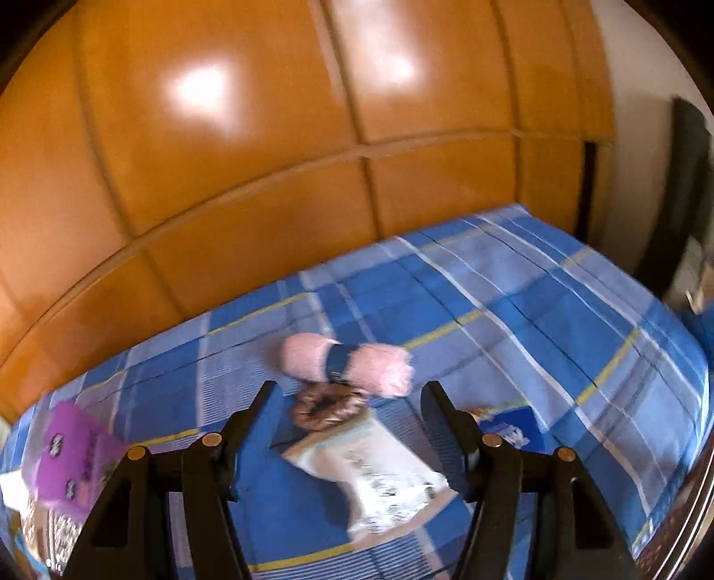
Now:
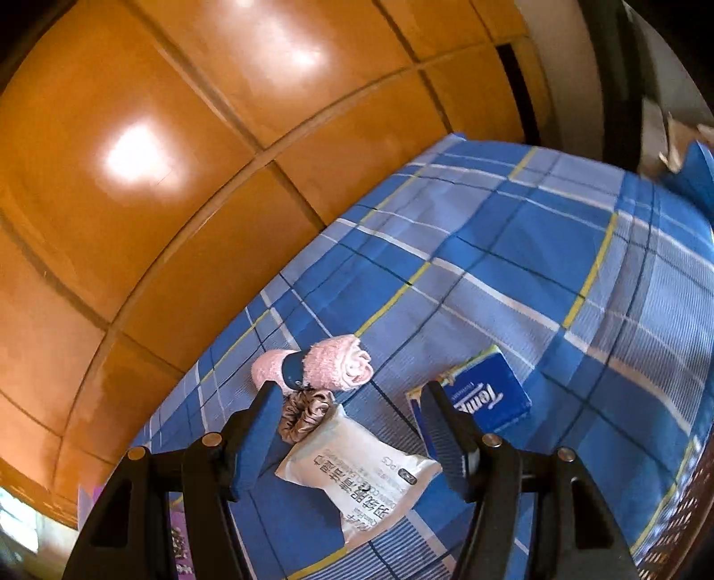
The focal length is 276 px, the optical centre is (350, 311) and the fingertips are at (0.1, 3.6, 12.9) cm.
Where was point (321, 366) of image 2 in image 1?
[369, 366]
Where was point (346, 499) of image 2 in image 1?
[372, 499]
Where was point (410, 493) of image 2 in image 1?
[428, 508]
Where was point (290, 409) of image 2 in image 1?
[314, 396]
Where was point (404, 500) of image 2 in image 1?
[421, 513]
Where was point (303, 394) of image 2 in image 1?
[337, 386]
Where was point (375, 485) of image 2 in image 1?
[400, 492]
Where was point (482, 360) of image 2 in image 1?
[516, 408]
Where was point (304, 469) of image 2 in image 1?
[323, 460]
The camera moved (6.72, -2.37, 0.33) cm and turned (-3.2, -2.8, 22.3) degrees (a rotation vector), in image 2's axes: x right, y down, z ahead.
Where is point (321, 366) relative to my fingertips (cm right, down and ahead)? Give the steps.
Same point in image 1: (369, 366)
Lens distortion: small
Without the rotation = (369, 366) rotated by (3.2, 2.8, -22.3) degrees = (399, 337)
Parallax in x = 399 − 321 = 78 px
Pixels from centre = 399 − 350 = 49 px
Depth = (focal length × move right − pixels from centre × move ahead) / parallax = (276 × 6.72 − 49 × 0.33) / 78 = (1854.72 − 16.17) / 78 = 1838.55 / 78 = 23.6 cm
Right of the camera = (x − centre x) × depth / focal length = (321 − 350) × 23.6 / 276 = -2.5 cm
Down from the camera = (y − centre y) × depth / focal length = (366 − 311) × 23.6 / 276 = 4.7 cm
From the fingertips = (right, down, depth) − fingertips = (-2.5, 4.7, 23.6) − (0.1, 3.6, 12.9) = (-2.6, 1.1, 10.7) cm
Between the fingers? no
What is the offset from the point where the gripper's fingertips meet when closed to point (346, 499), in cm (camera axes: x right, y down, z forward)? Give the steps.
Same point in image 1: (372, 499)
Lens distortion: too large to triangulate
Estimated depth ≈ 14.9 cm
Right of the camera ≈ -0.2 cm
Down from the camera ≈ 12.2 cm
From the fingertips = (right, down, depth) − fingertips = (-0.2, 12.2, 14.9) − (0.1, 3.6, 12.9) = (-0.3, 8.6, 2.0) cm
Between the fingers? no
